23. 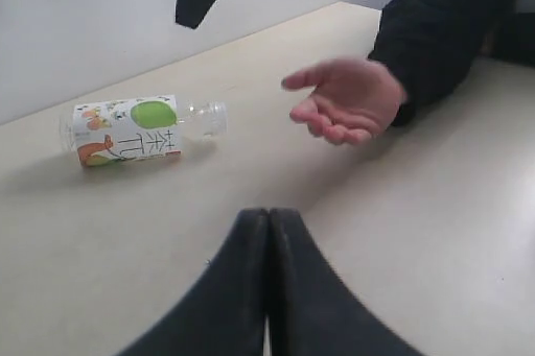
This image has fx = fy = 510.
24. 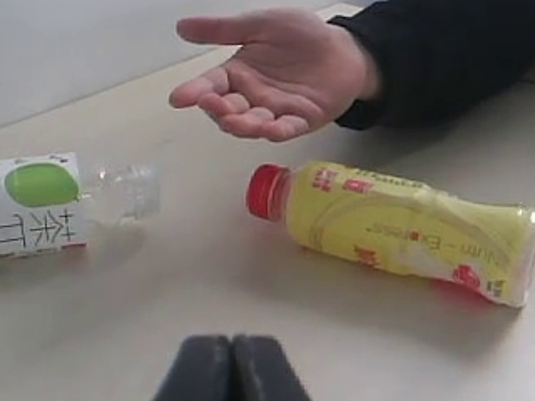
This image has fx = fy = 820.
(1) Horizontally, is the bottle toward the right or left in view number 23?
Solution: left
